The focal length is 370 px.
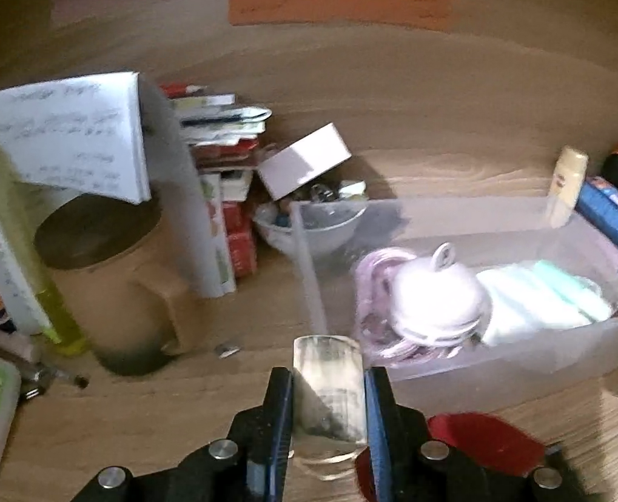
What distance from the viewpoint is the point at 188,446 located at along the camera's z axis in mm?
198

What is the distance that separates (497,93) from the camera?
34.7 cm

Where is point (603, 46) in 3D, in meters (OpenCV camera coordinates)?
(0.358, -0.272, 0.304)

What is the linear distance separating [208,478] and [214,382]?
18.7 centimetres

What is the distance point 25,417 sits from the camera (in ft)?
0.665

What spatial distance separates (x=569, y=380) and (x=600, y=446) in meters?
0.057

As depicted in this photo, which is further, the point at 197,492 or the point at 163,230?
the point at 163,230

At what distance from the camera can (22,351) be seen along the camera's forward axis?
0.232 m

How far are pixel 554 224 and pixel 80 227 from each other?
39.3 centimetres

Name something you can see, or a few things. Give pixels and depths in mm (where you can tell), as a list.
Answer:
- pink round case (437, 287): 209 mm
- green bottle (10, 233)
- small glass bowl (319, 227)
- brown mug (113, 281): 190 mm
- notepad (82, 136): 163 mm
- clear plastic container (452, 208)

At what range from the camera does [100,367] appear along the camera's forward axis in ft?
0.809

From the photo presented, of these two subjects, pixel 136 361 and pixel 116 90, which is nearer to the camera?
pixel 116 90

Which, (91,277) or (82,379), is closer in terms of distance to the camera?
(91,277)

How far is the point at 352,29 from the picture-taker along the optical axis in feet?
0.996

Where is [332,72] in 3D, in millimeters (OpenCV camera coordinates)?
(20, -171, 326)

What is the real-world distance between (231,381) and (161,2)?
327 millimetres

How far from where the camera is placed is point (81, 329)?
0.216 m

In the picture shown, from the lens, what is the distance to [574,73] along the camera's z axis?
0.329m
